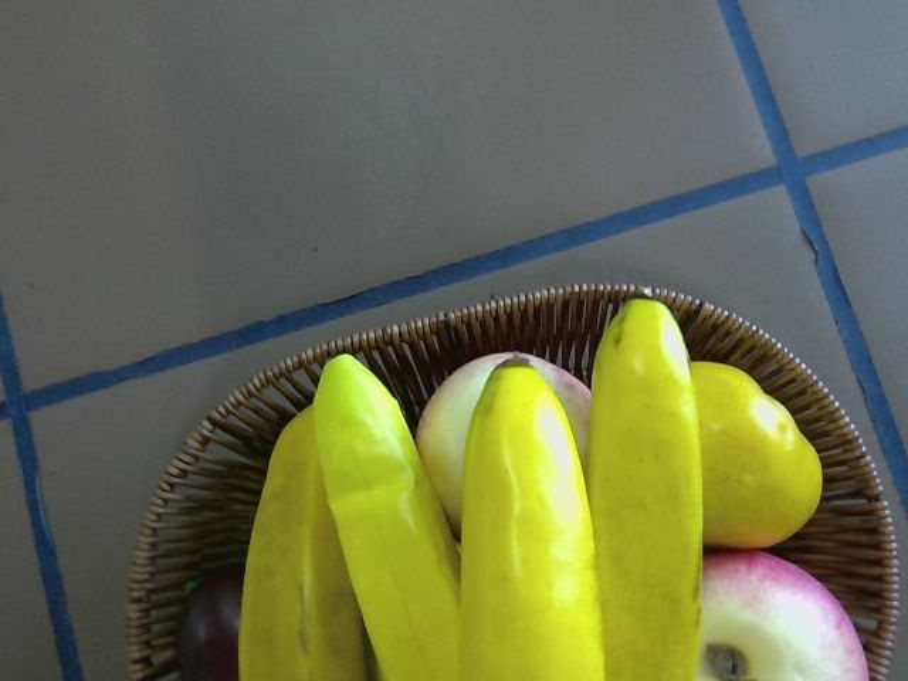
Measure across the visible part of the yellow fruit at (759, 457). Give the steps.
Physical size: about 6.2 cm
Edge pixels: (754, 381), (765, 546)
Apparent size = sqrt((765 - 754)^2 + (546 - 381)^2) = 165 px
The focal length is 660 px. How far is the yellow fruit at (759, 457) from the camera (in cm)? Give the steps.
Distance from the camera = focal length * physical size / apparent size = 660 * 6.2 / 165 = 24.8 cm
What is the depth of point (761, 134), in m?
0.32
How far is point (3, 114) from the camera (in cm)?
34.5
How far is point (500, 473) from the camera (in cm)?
20.1
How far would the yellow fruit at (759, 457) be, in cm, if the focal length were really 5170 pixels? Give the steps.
Distance from the camera = focal length * physical size / apparent size = 5170 * 6.2 / 165 = 194.3 cm
